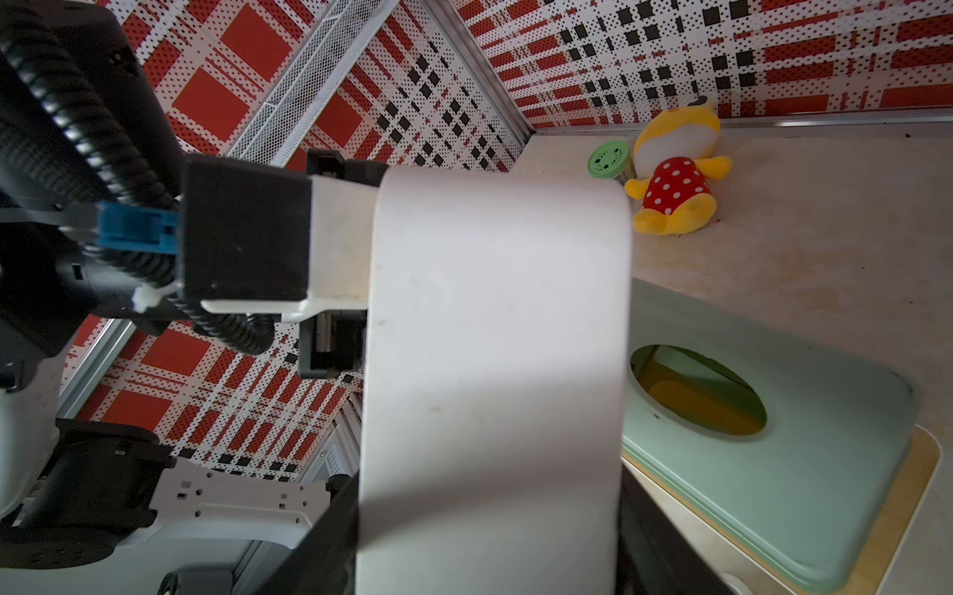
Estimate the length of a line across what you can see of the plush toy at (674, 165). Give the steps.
True span ~ 17.0 cm
Endpoints: (659, 114), (693, 230)
Apparent span = sqrt((693 - 659)**2 + (230 - 114)**2) = 121 px
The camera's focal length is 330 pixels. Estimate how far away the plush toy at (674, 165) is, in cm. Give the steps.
Distance from the camera = focal length * true span / apparent span = 330 * 17.0 / 121 = 46.4 cm
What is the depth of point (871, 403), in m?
0.164
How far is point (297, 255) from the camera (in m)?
0.074
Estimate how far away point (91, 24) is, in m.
0.105
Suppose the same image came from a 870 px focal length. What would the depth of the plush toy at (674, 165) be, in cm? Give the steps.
Distance from the camera = focal length * true span / apparent span = 870 * 17.0 / 121 = 122.2 cm
